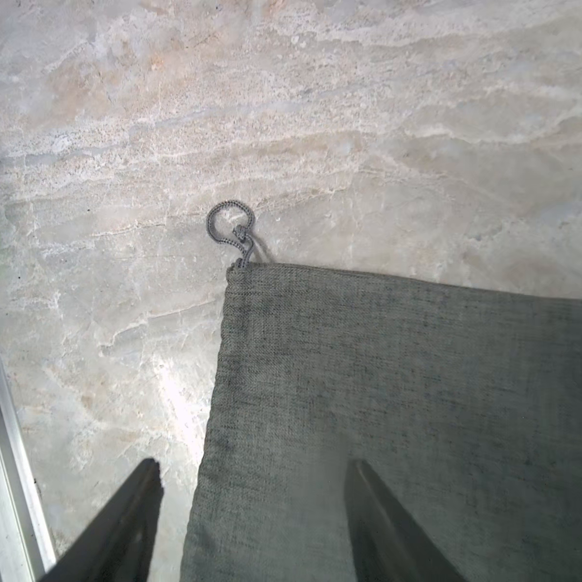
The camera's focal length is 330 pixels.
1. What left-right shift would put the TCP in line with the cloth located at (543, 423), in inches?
Right by 5.5 in.
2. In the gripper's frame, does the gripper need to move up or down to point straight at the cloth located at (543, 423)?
Down.
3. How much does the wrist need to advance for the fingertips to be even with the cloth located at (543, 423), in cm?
5.3 cm.
